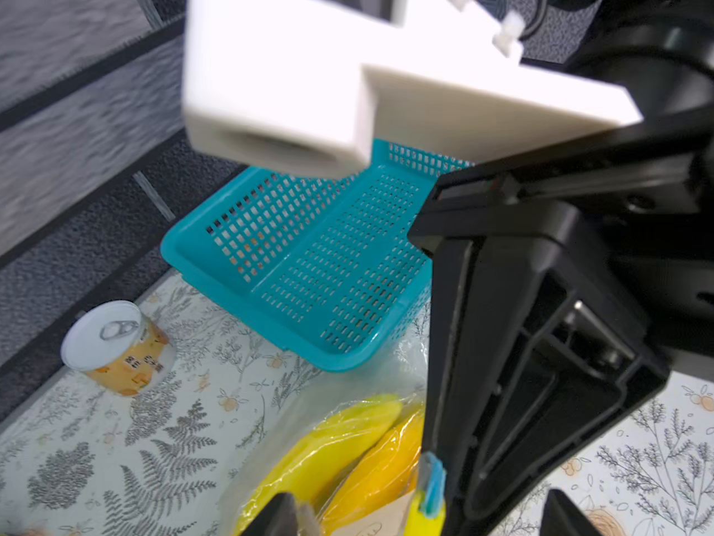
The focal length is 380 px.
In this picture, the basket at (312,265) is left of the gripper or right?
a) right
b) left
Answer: b
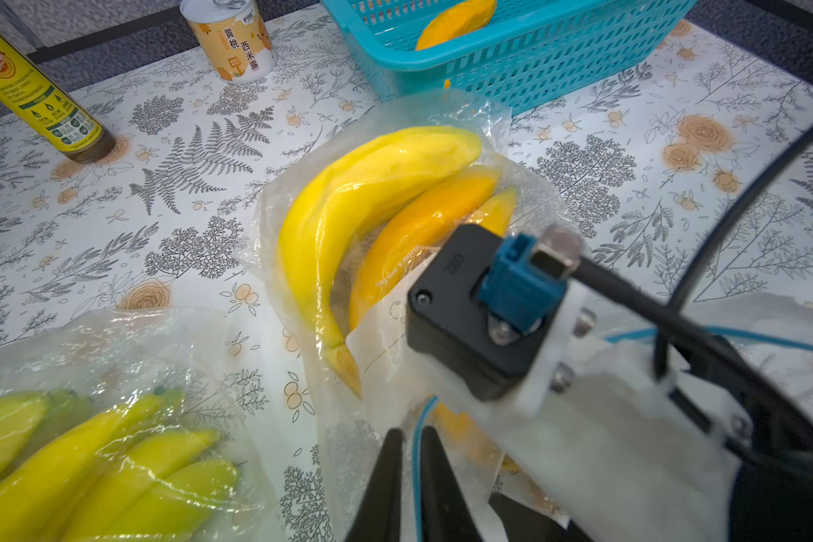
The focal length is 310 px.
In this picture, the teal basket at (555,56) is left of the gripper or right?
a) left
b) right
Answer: b
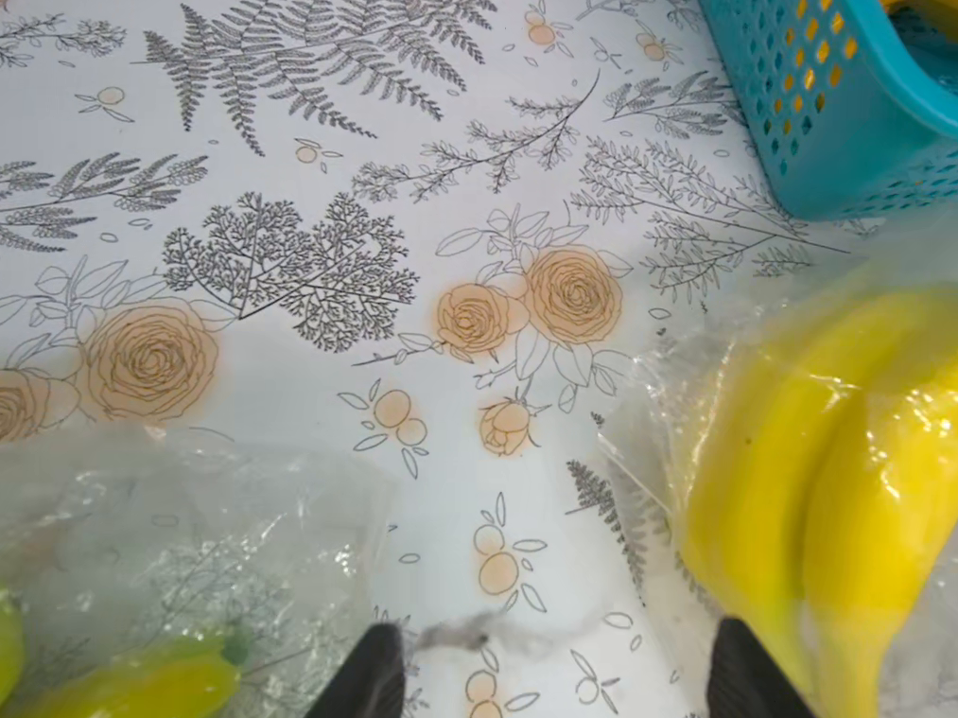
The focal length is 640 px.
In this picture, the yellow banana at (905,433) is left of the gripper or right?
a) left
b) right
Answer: b
